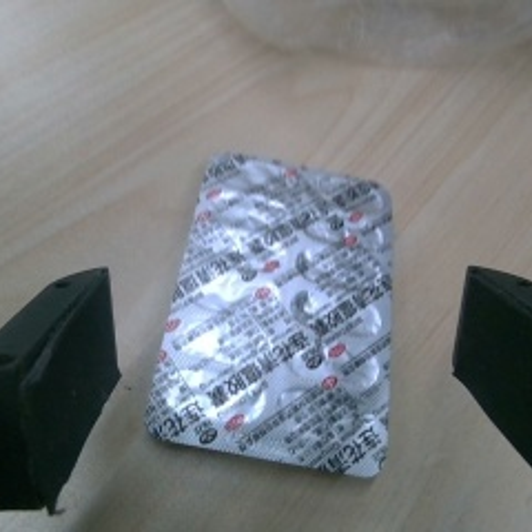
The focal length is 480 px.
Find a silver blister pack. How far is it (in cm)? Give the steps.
Position in the image: (269, 389)
Opposite edges: (175, 292), (389, 332)
Apparent size = sqrt((389 - 175)**2 + (332 - 292)**2) = 218 px
True size ~ 5.7 cm
Distance from the camera = focal length * true size / apparent size = 480 * 5.7 / 218 = 12.6 cm
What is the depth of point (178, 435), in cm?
11.3
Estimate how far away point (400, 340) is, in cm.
13.6
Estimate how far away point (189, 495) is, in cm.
11.2
